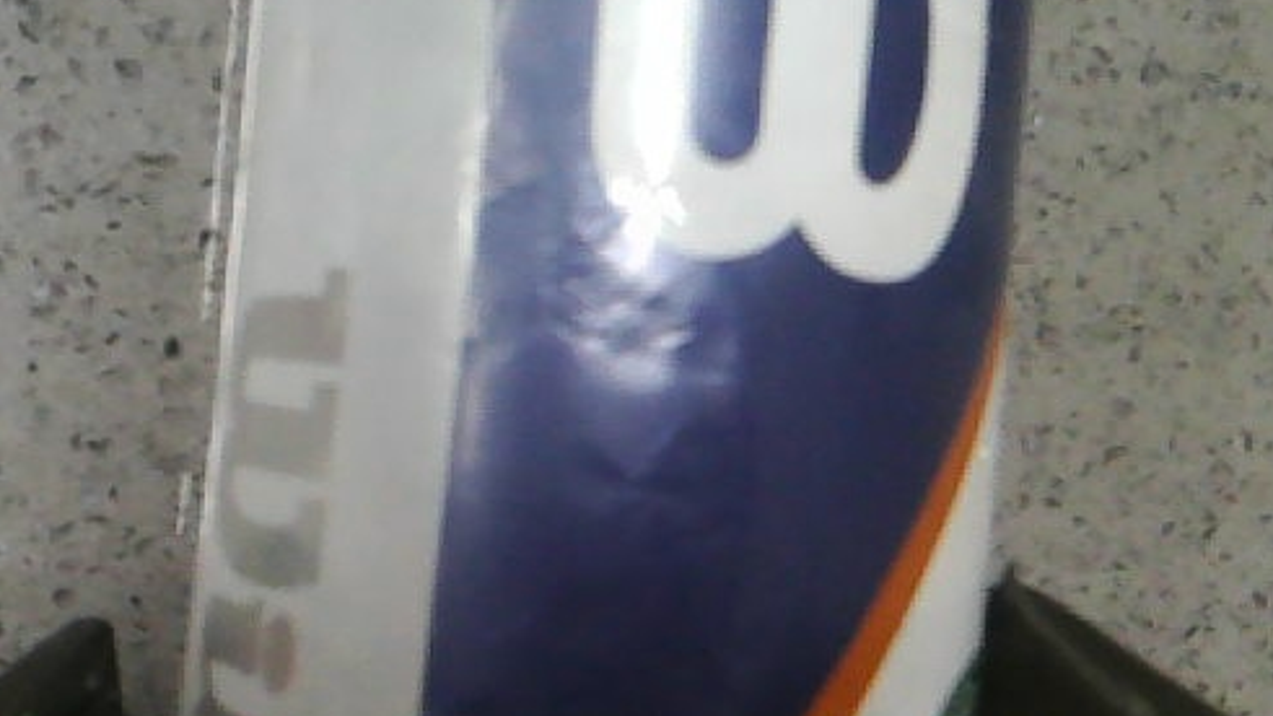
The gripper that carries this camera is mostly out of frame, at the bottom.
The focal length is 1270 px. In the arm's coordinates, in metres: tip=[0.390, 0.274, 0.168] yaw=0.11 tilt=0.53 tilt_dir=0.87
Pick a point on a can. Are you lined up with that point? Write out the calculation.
Can: pixel (592, 561)
Spot straight below the gripper: (561, 699)
Error right in the image ~ -0.013 m (measured parallel to the ground, though from here the point appears right of the landing spot)
Error up in the image ~ 0.020 m
Image right, in the arm's axes = (cos(yaw), sin(yaw)) = (cos(0.11), sin(0.11)) = (0.994, 0.110)
Image up, in the arm's axes = (-sin(yaw), cos(yaw)) = (-0.110, 0.994)
Move = error right * image right + error up * image up = -0.013 * (0.994, 0.110) + 0.020 * (-0.110, 0.994) = (-0.015, 0.018) m
Goal = tip + move = (0.390, 0.274) + (-0.015, 0.018) = (0.375, 0.292) m
Length of the move = sqrt((-0.015)**2 + 0.018**2) = 0.023 m
Lined up (within 0.02 m)? 0.023 >= 0.02, so no
